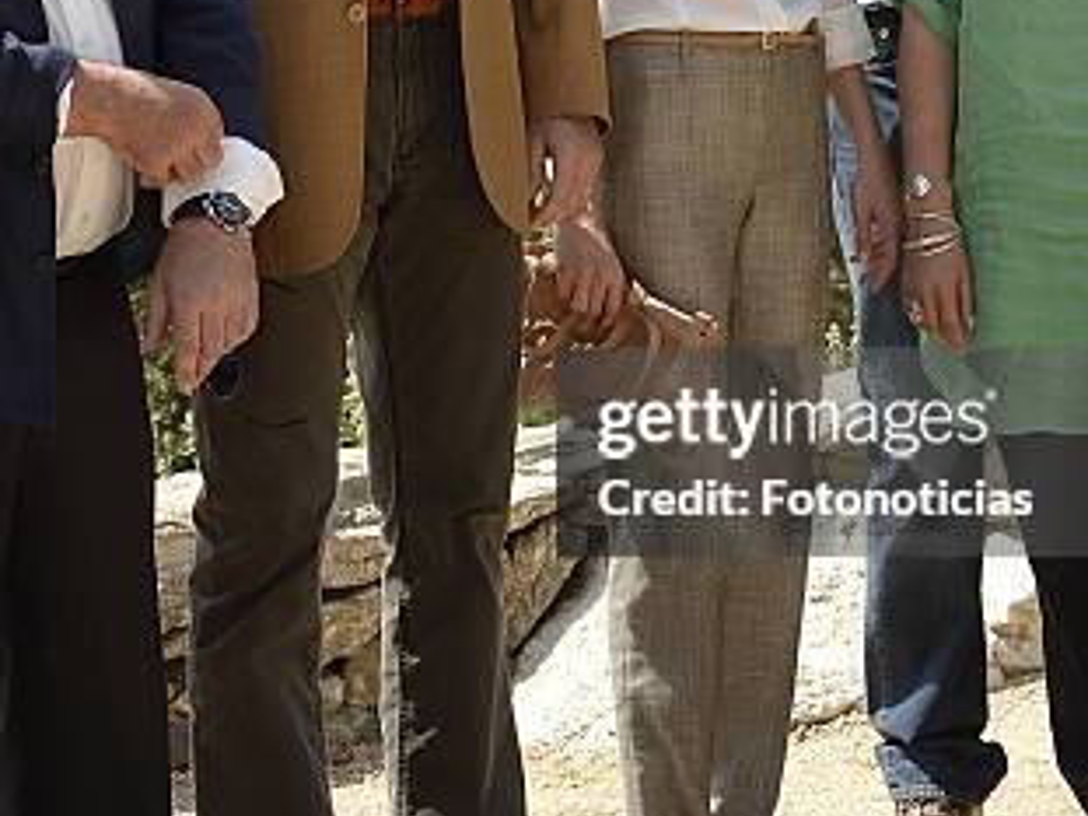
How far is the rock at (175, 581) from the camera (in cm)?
628.9
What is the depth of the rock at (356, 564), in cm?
649.2
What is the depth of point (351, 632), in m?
6.473
